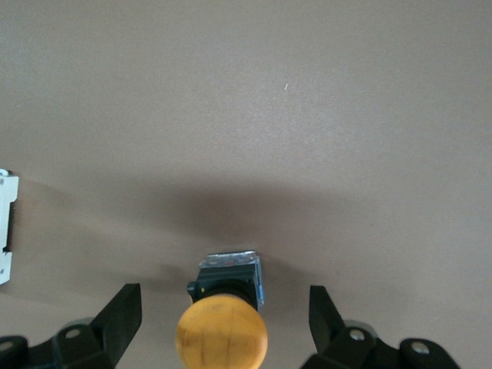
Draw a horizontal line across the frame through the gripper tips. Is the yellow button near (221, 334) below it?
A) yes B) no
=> A
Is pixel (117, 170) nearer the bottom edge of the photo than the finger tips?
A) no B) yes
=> A
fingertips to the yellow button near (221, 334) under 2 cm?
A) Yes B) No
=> B
